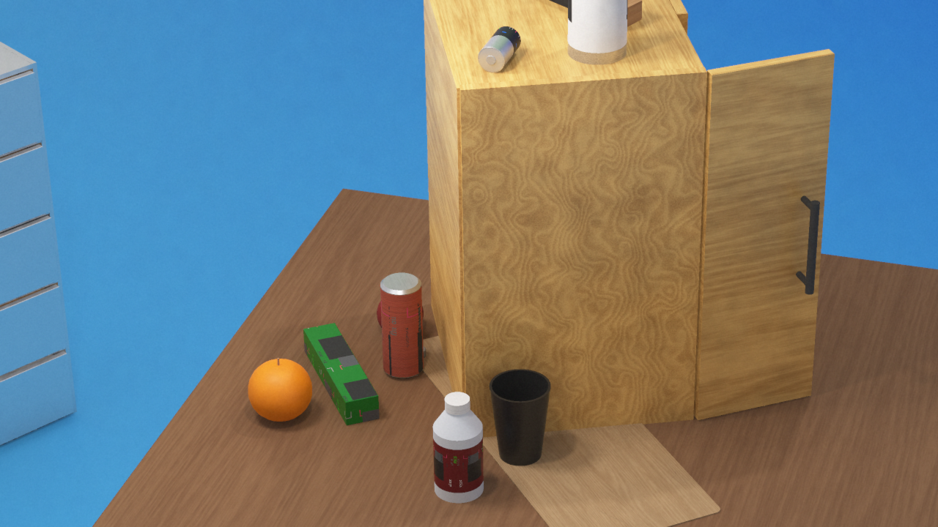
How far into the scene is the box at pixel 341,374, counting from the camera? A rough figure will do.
3.1 meters

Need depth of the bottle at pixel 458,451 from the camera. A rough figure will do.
2.8 meters

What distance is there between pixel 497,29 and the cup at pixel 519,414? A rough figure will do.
0.5 meters

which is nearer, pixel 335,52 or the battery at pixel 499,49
the battery at pixel 499,49

